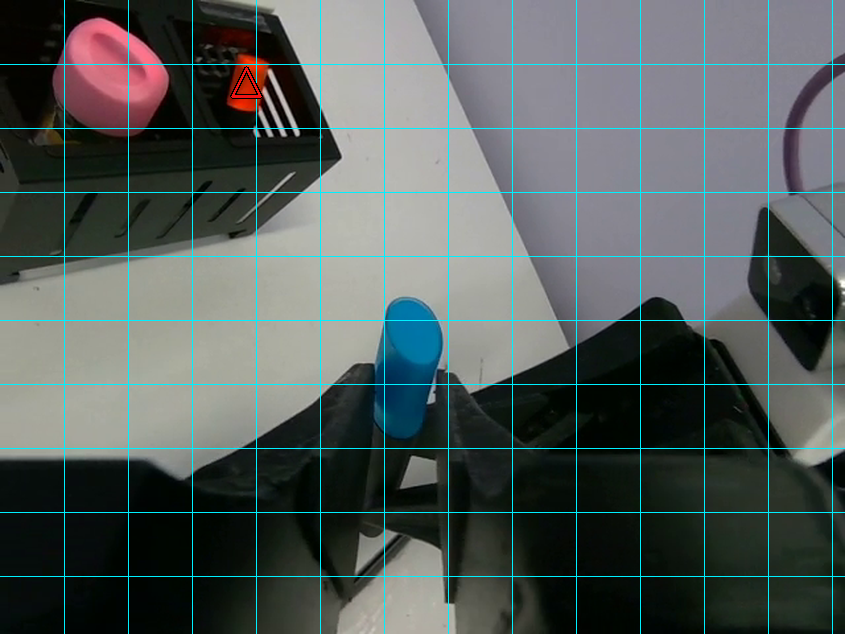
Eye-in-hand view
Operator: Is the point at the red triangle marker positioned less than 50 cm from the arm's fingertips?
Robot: Yes.
